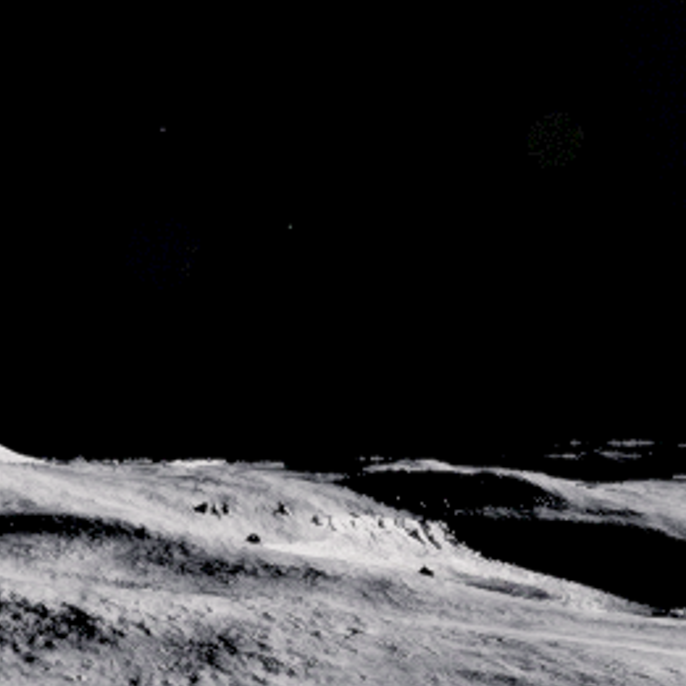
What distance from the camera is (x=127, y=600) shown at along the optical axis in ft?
194

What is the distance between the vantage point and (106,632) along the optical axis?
50.9 metres

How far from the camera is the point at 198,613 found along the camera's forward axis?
56.7 metres

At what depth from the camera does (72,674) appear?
42.7m

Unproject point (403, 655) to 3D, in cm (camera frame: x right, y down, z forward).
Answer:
(358, 1642, 4985)

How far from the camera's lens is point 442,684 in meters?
44.2

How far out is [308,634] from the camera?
53447 millimetres

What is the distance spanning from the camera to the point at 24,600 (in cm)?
5641

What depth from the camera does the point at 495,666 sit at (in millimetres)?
48640

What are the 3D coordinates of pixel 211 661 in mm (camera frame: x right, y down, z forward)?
(-6364, 15363, 46571)

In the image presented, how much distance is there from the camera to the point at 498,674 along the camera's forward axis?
46.9 m
